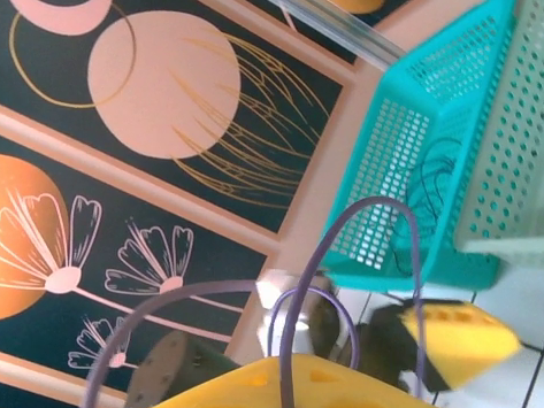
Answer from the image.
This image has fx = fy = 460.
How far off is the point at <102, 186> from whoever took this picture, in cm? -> 75 cm
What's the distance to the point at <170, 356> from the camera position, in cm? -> 29 cm
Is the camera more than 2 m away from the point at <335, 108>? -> nope
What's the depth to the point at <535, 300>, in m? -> 0.41 m
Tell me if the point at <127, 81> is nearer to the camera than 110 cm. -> yep
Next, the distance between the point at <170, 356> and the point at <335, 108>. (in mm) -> 660 mm
